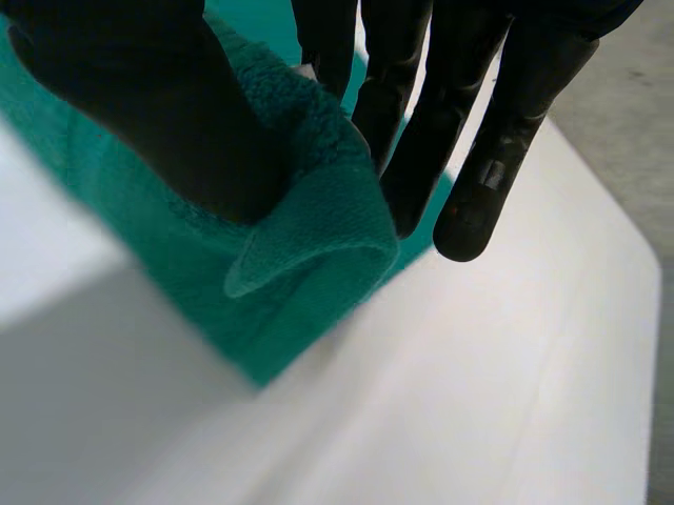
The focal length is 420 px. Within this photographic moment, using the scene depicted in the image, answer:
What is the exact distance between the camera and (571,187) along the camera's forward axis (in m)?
0.539

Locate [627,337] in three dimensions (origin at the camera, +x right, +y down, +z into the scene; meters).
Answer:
(0.299, 0.090, 0.418)

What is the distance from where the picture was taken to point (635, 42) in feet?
1.660

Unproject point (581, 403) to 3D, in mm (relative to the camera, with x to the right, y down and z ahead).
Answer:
(195, 121, 322)

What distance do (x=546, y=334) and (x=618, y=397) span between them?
3.84 inches

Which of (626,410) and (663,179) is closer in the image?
(626,410)

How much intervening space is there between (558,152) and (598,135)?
0.233ft

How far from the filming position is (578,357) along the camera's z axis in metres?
0.349

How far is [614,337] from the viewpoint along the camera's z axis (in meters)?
0.403

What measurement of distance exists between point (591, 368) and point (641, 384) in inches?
3.51

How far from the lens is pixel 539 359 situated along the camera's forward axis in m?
0.316

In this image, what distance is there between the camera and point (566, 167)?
55.0cm

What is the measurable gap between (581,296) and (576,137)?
298 millimetres

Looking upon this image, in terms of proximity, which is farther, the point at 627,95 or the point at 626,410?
the point at 627,95

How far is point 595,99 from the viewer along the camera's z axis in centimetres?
55.5

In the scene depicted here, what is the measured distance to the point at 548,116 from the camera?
23.45 inches

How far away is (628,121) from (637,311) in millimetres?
259

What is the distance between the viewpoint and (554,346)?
13.17 inches

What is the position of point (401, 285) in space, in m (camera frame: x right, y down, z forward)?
(0.044, 0.024, 0.268)

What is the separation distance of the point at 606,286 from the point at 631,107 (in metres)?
0.261
